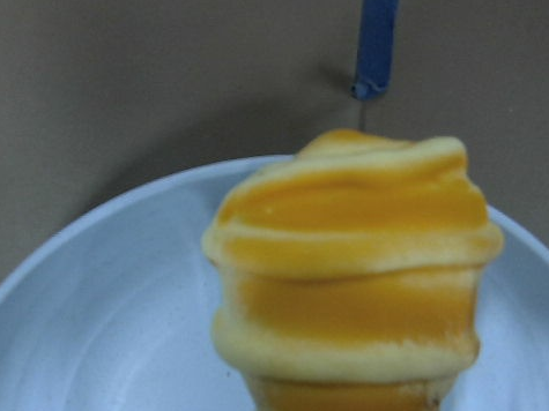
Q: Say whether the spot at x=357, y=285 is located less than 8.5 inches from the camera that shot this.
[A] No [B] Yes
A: B
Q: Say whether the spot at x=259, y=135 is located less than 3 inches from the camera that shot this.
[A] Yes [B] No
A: B
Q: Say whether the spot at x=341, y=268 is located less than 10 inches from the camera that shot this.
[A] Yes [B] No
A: A
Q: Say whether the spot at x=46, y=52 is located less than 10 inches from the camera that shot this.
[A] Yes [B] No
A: A
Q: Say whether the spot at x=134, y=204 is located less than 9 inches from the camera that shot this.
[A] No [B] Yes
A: B
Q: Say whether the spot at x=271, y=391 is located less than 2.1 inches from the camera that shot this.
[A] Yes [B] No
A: B
